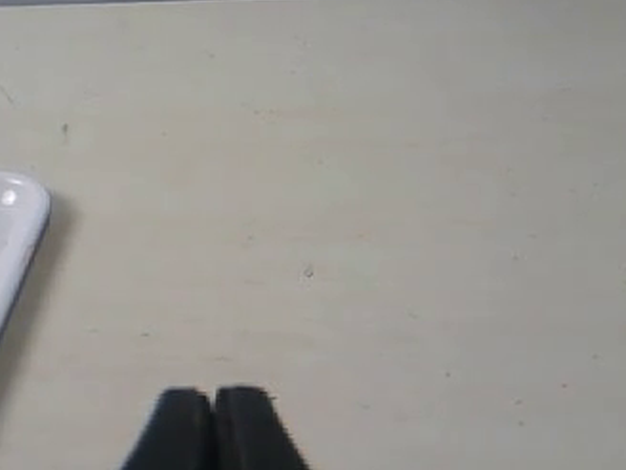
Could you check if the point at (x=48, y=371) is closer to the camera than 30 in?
yes

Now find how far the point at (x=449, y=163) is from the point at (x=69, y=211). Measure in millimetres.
Looks like 197 mm.

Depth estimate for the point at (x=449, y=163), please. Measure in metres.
Around 0.498 m.

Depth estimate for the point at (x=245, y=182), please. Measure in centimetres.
It's 47.9 cm away.

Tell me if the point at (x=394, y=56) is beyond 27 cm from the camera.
yes

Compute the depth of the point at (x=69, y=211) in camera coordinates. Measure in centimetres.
Maybe 45.5 cm.

